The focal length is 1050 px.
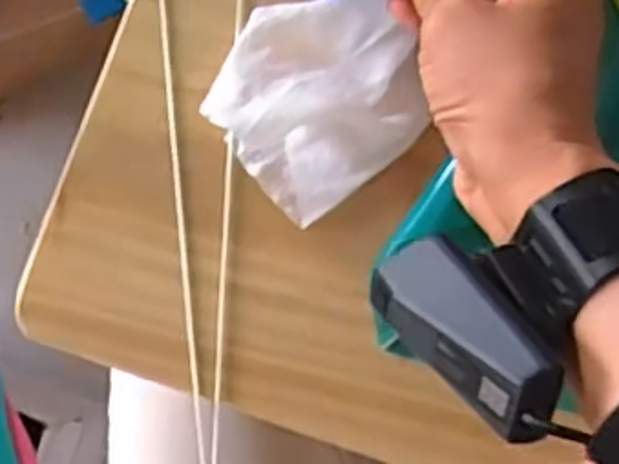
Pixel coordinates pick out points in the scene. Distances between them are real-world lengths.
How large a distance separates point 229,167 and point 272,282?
5.6 centimetres

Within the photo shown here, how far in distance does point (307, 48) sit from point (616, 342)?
21.8 centimetres

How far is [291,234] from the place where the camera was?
0.484 meters

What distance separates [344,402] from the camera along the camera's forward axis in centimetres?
47.7

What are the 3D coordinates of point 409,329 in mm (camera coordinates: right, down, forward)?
(32, 31, 341)

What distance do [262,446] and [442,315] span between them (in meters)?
0.184

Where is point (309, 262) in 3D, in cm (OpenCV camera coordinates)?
(0.0, 1.4, 48.3)

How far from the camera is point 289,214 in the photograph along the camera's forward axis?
0.477 meters

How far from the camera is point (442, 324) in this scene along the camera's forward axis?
0.332 meters

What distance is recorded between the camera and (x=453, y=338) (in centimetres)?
32.8

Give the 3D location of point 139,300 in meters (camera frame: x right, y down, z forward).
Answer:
(-0.076, 0.031, 0.472)

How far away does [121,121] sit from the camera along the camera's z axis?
486mm

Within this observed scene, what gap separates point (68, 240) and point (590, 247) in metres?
0.249

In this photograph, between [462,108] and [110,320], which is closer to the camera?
[462,108]

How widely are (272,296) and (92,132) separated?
11.3 cm

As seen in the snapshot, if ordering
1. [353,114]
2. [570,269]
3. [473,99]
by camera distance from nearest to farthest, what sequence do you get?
1. [570,269]
2. [473,99]
3. [353,114]

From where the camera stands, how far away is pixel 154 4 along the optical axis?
0.497 m

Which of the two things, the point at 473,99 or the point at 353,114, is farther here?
the point at 353,114

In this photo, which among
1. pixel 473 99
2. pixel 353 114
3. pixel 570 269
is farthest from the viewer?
pixel 353 114

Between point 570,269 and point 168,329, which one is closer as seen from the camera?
point 570,269

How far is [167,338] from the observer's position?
18.52 inches

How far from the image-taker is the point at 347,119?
465 mm

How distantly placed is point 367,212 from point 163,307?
10.2 cm
